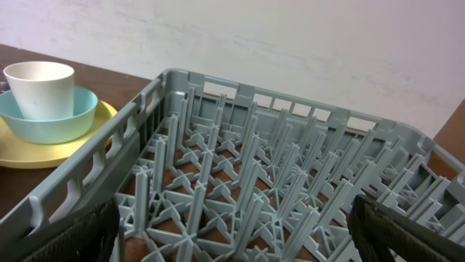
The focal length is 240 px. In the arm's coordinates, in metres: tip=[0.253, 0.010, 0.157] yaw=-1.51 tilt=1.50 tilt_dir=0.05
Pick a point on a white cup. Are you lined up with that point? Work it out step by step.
White cup: at (44, 73)
Going straight down, the gripper lands: below the picture
Offset right in the picture ≈ -0.268 m
Offset up in the picture ≈ 0.274 m
Picture right, in the arm's axes = (cos(yaw), sin(yaw)) = (cos(-1.51), sin(-1.51)) = (0.061, -0.998)
Picture up, in the arm's axes = (-sin(yaw), cos(yaw)) = (0.998, 0.061)
Move = offset right * picture right + offset up * picture up = -0.268 * (0.061, -0.998) + 0.274 * (0.998, 0.061) = (0.257, 0.284) m
Goal = tip + move = (0.253, 0.010) + (0.257, 0.284) = (0.510, 0.294) m
Length of the move = sqrt(0.257^2 + 0.284^2) = 0.383 m
Lined up (within 0.02 m)? 0.383 >= 0.02, so no
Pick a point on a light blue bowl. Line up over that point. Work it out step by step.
Light blue bowl: at (38, 131)
Going straight down, the gripper lands: below the picture
Offset right in the picture ≈ -0.231 m
Offset up in the picture ≈ 0.193 m
Picture right, in the arm's axes = (cos(yaw), sin(yaw)) = (cos(-1.51), sin(-1.51)) = (0.061, -0.998)
Picture up, in the arm's axes = (-sin(yaw), cos(yaw)) = (0.998, 0.061)
Move = offset right * picture right + offset up * picture up = -0.231 * (0.061, -0.998) + 0.193 * (0.998, 0.061) = (0.179, 0.242) m
Goal = tip + move = (0.253, 0.010) + (0.179, 0.242) = (0.432, 0.252) m
Length of the move = sqrt(0.179^2 + 0.242^2) = 0.301 m
Lined up to begin with (within 0.02 m)? 0.301 >= 0.02, so no
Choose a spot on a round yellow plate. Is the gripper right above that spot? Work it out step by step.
Round yellow plate: at (23, 155)
Going straight down, the gripper lands: below the picture
Offset right in the picture ≈ -0.242 m
Offset up in the picture ≈ 0.176 m
Picture right, in the arm's axes = (cos(yaw), sin(yaw)) = (cos(-1.51), sin(-1.51)) = (0.061, -0.998)
Picture up, in the arm's axes = (-sin(yaw), cos(yaw)) = (0.998, 0.061)
Move = offset right * picture right + offset up * picture up = -0.242 * (0.061, -0.998) + 0.176 * (0.998, 0.061) = (0.161, 0.252) m
Goal = tip + move = (0.253, 0.010) + (0.161, 0.252) = (0.414, 0.262) m
Length of the move = sqrt(0.161^2 + 0.252^2) = 0.299 m
Lined up (within 0.02 m)? 0.299 >= 0.02, so no
